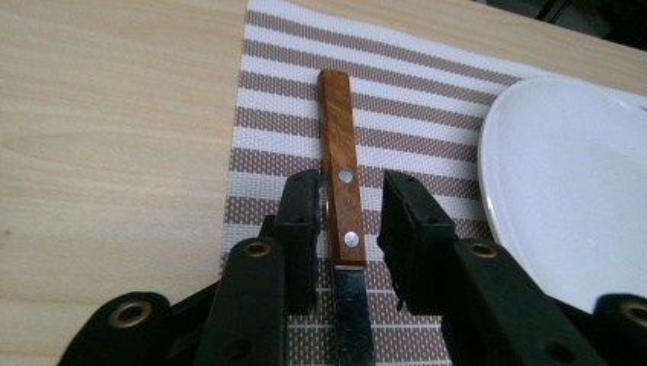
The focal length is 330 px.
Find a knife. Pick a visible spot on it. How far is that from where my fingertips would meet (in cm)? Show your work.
Where the fingertips would meet: at (351, 205), depth ≈ 11.4 cm
Knife: at (353, 337), depth ≈ 9.5 cm
Ahead = object depth − fingertip depth = 9.5 − 11.4 = -1.9 cm
Right of the fingertips ≈ -0.1 cm
Down from the fingertips ≈ 3.7 cm
Total distance = √(ahead² + right² + down²) = √((-1.9)² + (-0.1)² + 3.7²) = 4.2 cm
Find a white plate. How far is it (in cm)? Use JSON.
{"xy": [562, 147], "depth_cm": 19.7}
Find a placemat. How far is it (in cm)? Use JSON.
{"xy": [428, 86], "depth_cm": 19.7}
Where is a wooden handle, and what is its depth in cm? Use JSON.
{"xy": [344, 224], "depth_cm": 11.5}
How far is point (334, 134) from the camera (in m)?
0.147
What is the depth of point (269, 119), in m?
0.153
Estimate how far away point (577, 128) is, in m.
0.208
